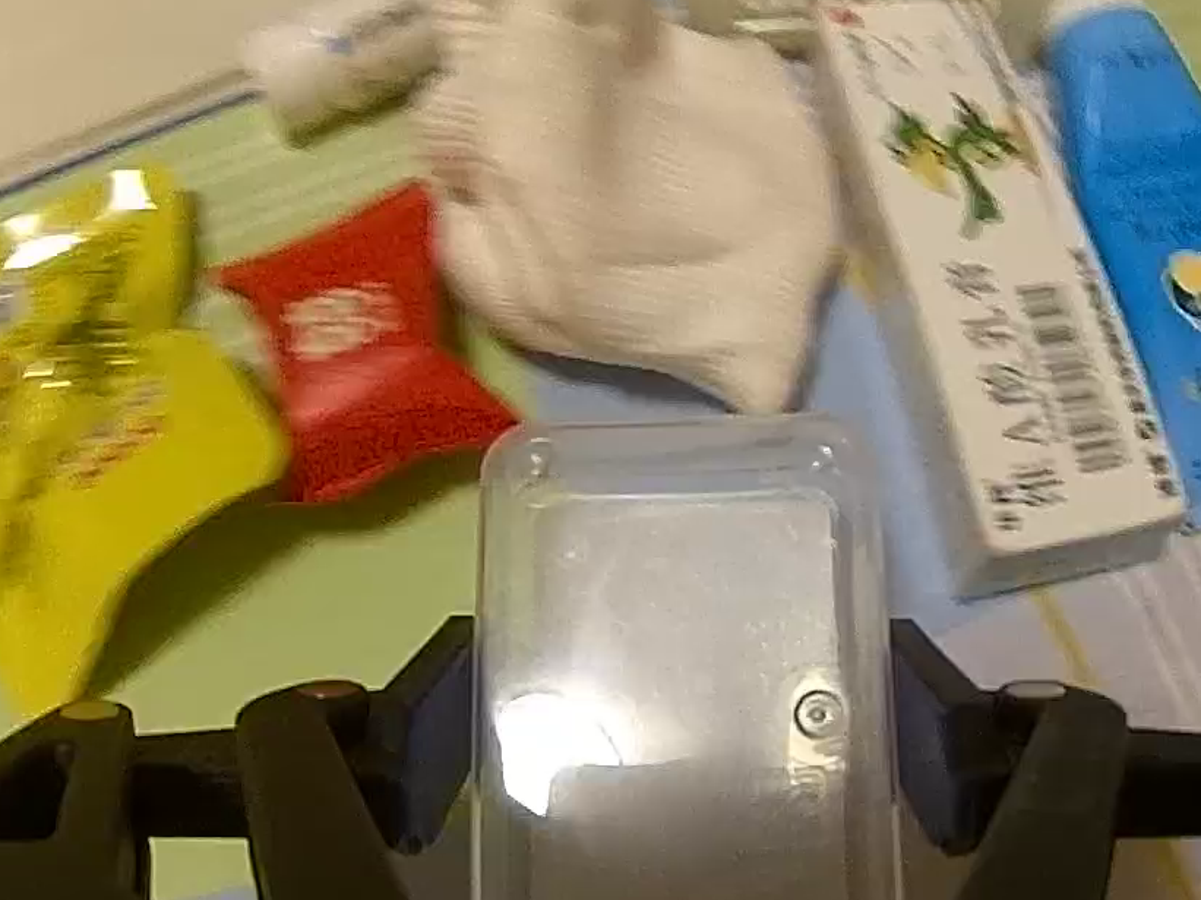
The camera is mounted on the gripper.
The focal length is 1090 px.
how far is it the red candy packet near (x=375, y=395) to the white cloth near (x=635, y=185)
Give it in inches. about 2.3 inches
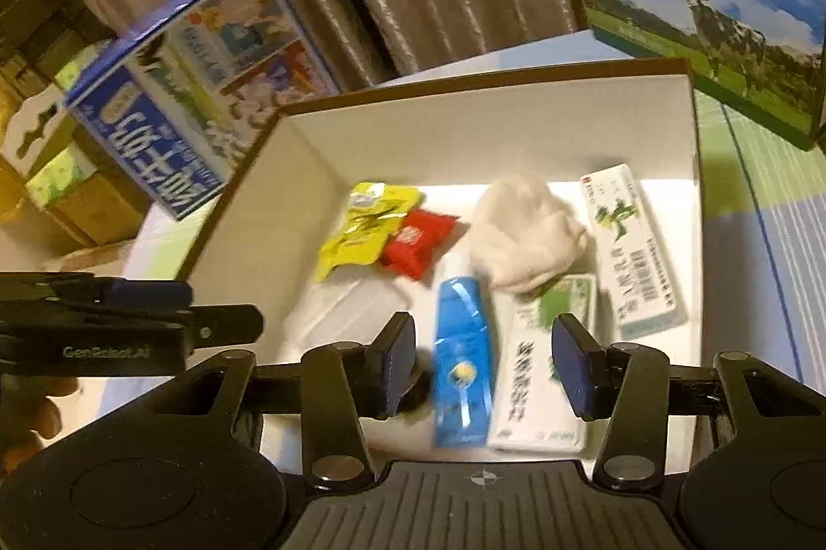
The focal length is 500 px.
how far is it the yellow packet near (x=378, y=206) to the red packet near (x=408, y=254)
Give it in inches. about 3.3 inches
